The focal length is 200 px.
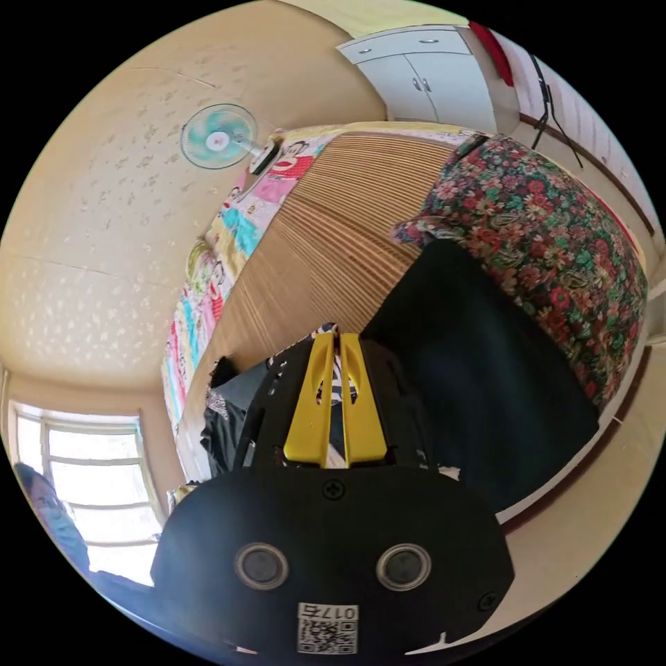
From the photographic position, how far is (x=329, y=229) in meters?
0.46

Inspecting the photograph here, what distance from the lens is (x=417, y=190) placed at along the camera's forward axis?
0.32m

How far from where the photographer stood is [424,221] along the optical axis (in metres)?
0.24

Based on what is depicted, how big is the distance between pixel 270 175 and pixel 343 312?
0.86 m

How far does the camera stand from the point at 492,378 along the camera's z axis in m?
0.17

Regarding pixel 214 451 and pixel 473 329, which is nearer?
pixel 473 329

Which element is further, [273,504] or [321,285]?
[321,285]

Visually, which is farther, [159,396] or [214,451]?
[159,396]

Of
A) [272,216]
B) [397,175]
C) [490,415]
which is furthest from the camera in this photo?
[272,216]

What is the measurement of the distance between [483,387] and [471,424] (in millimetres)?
49

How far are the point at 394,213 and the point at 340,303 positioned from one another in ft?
0.76

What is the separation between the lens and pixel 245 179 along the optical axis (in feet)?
2.97

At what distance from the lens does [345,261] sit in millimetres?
420

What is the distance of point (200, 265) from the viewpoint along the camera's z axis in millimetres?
958

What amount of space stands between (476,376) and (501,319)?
7.2cm

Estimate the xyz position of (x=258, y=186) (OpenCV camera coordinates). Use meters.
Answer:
(-0.367, -0.782, 0.769)

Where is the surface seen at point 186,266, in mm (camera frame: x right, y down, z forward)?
(-1037, -529, 1118)

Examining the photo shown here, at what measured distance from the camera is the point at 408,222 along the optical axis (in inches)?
10.58

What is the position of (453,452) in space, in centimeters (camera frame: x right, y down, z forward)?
(16.2, 14.8, 20.2)

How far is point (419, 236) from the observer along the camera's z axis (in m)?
0.26

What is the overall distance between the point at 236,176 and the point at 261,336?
1.25m

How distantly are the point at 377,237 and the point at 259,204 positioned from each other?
668 mm

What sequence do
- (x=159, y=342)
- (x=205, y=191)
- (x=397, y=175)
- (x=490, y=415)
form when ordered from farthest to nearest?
(x=159, y=342) → (x=205, y=191) → (x=397, y=175) → (x=490, y=415)
